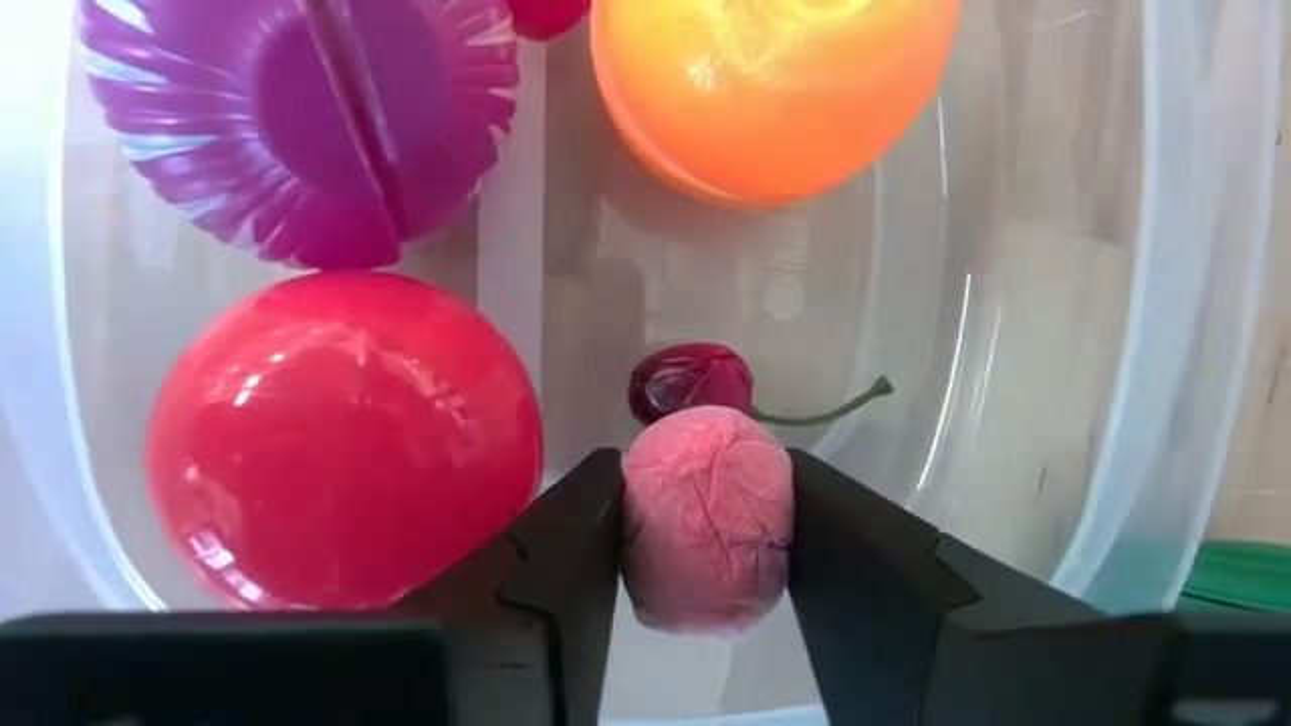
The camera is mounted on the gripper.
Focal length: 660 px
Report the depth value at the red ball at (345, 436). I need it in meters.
approximately 0.084 meters

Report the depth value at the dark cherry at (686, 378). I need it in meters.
approximately 0.114 meters

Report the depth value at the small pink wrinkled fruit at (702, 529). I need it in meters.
approximately 0.087 meters

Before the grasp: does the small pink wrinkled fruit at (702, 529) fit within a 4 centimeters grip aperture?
yes

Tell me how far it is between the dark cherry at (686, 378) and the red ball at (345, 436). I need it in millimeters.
approximately 55 millimeters

